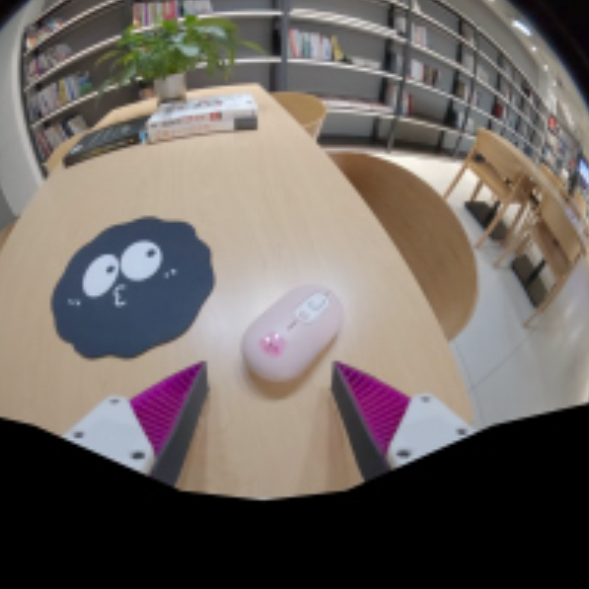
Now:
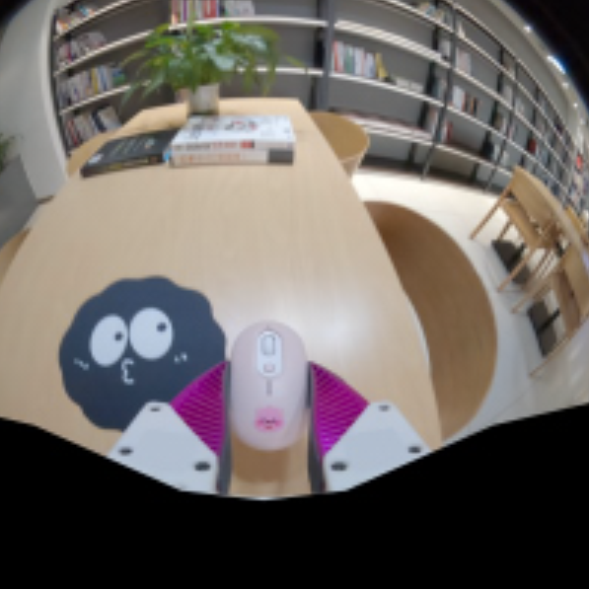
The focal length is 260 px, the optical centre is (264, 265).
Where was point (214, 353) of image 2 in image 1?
[201, 264]
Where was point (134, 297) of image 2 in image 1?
[124, 236]
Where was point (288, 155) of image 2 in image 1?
[253, 122]
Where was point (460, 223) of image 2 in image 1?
hidden
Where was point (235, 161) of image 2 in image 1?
[204, 131]
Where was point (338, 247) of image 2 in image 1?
[304, 180]
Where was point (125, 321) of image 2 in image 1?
[116, 256]
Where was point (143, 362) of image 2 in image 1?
[134, 284]
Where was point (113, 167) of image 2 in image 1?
[94, 152]
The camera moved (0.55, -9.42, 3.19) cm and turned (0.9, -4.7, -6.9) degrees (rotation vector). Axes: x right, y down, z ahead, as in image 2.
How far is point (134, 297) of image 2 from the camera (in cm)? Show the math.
Same point in image 1: (124, 236)
Lens distortion: too large to triangulate
Depth ≈ 29.5 cm
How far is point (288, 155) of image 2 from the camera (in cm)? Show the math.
Same point in image 1: (253, 122)
Lens distortion: too large to triangulate
Depth ≈ 50.7 cm
